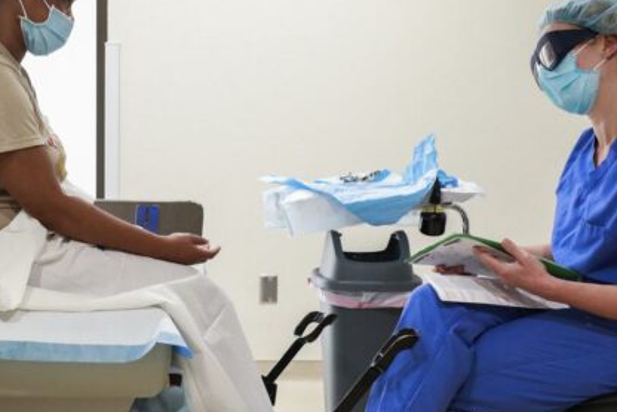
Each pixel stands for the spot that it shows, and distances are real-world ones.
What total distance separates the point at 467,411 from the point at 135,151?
2733 mm

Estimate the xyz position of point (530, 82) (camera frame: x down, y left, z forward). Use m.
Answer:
(-0.52, -0.92, 5.04)

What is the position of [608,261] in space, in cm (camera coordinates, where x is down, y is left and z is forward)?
(11, -60, 245)

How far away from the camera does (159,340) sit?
6.90 ft

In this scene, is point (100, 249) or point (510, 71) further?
point (510, 71)

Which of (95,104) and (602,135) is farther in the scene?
(95,104)

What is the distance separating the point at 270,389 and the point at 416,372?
0.58 m

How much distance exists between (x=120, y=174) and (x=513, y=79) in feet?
5.62

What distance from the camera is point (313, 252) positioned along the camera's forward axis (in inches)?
194

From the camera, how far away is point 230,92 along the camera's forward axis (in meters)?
4.86

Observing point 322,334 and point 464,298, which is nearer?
point 464,298

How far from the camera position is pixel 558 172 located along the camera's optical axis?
16.6 ft

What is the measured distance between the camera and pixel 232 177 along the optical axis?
4.87 meters

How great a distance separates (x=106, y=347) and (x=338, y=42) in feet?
10.0

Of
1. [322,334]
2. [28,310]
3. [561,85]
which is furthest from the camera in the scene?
[322,334]

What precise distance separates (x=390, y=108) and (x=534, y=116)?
2.01ft

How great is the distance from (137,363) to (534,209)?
321 centimetres

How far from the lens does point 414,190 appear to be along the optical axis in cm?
301

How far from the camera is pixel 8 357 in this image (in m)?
2.05

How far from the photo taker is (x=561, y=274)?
239cm

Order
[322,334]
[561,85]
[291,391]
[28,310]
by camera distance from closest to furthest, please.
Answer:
[28,310], [561,85], [322,334], [291,391]

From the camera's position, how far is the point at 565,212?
2.64 m

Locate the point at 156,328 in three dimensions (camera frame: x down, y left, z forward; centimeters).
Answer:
(23, 28, 211)
